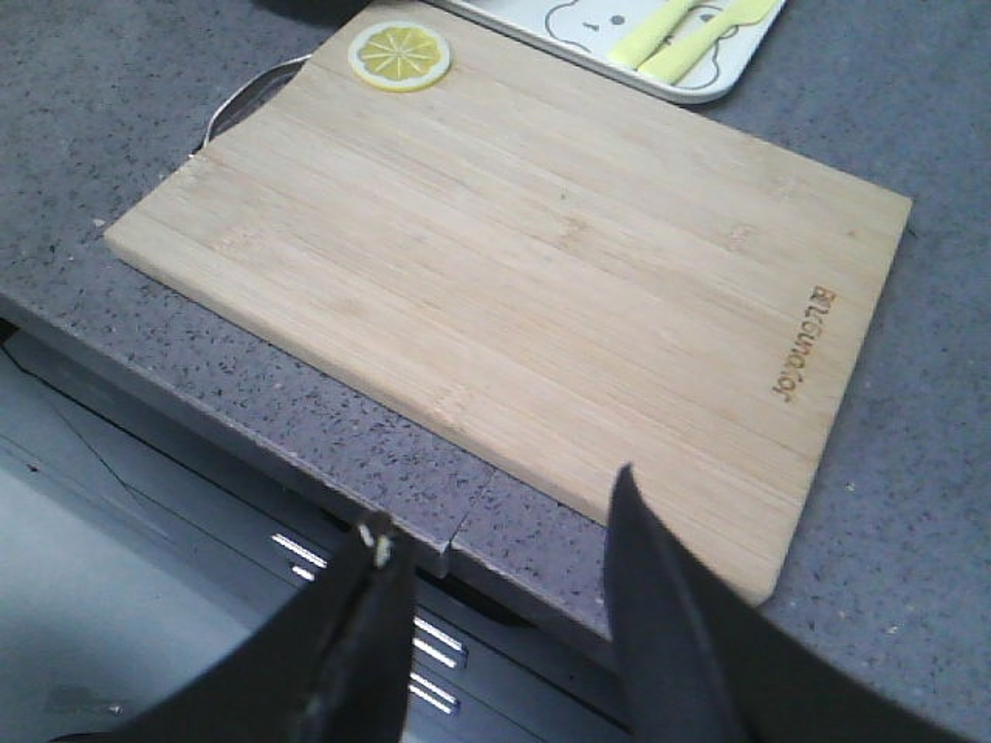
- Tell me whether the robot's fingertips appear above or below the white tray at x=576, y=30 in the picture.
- Below
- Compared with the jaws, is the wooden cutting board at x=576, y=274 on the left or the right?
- Right
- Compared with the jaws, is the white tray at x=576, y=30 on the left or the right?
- Right
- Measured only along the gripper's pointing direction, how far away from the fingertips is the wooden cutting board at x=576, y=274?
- 25.5 centimeters
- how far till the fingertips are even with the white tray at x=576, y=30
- 42.5 centimeters
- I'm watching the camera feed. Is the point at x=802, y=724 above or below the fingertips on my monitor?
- Below
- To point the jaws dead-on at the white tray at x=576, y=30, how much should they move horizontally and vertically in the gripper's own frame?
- Right 4.8 centimeters, up 9.2 centimeters
